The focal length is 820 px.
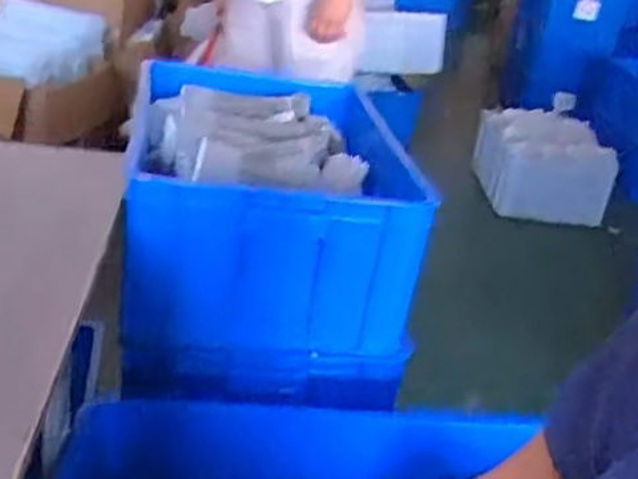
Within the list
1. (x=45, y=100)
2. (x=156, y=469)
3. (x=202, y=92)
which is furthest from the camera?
(x=45, y=100)

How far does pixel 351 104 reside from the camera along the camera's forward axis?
4.682 feet

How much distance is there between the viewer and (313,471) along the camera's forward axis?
101.6cm

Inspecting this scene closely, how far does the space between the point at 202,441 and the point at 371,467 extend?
213 mm

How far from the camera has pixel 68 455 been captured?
3.067ft

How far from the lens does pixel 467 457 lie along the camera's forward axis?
103.2 centimetres

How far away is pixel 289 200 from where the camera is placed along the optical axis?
1.01m

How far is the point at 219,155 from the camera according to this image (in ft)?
4.01

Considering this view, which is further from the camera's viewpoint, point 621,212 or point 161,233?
point 621,212

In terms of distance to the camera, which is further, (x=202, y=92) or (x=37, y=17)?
(x=37, y=17)

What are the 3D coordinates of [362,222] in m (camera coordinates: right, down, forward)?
(0.055, -0.021, 1.036)

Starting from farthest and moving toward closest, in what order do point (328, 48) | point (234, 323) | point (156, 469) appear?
point (328, 48) > point (234, 323) > point (156, 469)

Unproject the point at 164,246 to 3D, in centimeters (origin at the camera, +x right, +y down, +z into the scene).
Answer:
(-19.2, 0.9, 101.9)

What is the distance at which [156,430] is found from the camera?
0.97 meters

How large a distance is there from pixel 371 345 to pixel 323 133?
1.202 ft

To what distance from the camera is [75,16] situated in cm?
242.3

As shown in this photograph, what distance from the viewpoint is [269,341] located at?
1.10m

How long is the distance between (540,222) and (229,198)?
1.95 metres

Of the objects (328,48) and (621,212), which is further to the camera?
(621,212)

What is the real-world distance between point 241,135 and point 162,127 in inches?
4.87

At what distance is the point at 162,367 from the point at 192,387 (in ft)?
0.16

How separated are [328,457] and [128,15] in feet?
6.39

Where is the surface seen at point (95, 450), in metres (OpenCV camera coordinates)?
(-0.257, 0.242, 0.944)
